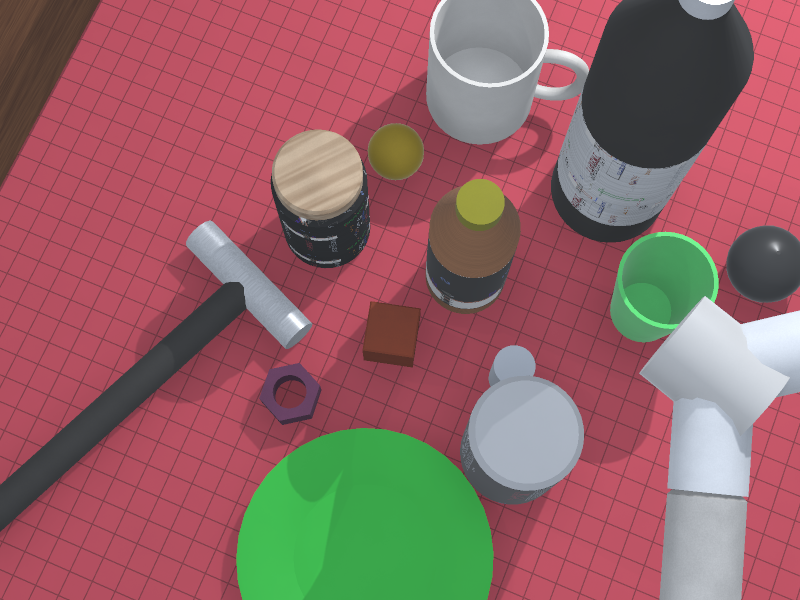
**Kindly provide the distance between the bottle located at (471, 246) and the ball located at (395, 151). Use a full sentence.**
Between the bottle located at (471, 246) and the ball located at (395, 151), the distance is 5.8 inches.

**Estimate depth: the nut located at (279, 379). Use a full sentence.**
From the lens, the nut located at (279, 379) is about 33.3 inches away.

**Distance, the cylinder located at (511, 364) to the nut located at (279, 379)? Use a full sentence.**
The estimated distance from the nut located at (279, 379) to the cylinder located at (511, 364) is 6.6 inches.

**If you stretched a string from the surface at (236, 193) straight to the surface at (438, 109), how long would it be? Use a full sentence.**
A straight line from the surface at (236, 193) to the surface at (438, 109) would be 6.6 inches long.

